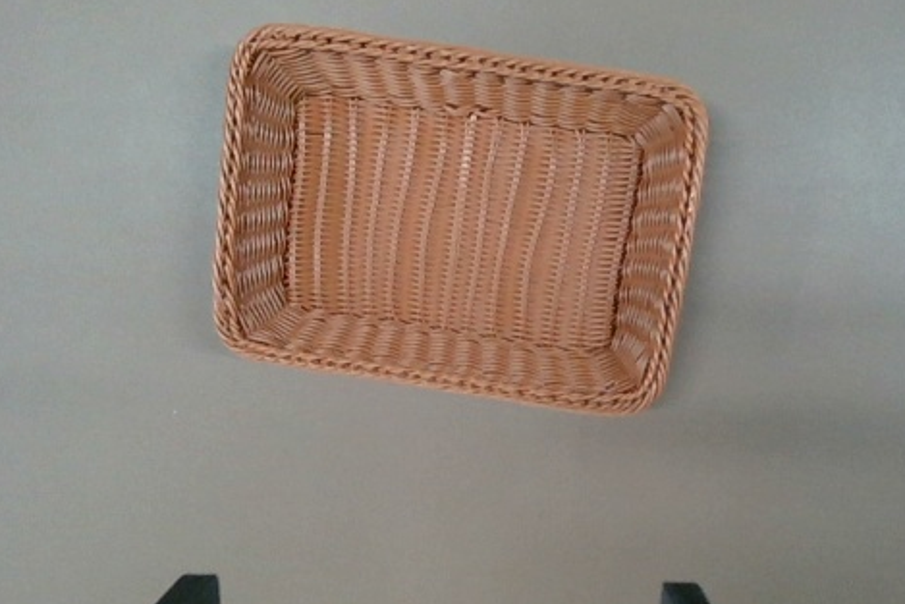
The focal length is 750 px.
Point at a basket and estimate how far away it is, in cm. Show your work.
Location: (450, 217)
Endpoints: (223, 184), (688, 254)
Size in the image = sqrt((688 - 223)**2 + (254 - 184)**2) = 470 px
Physical size ~ 34.3 cm
Depth = focal length * physical size / size in the image = 750 * 34.3 / 470 = 54.7 cm
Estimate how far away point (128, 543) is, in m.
0.664
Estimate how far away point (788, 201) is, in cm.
59.2
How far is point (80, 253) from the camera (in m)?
0.622
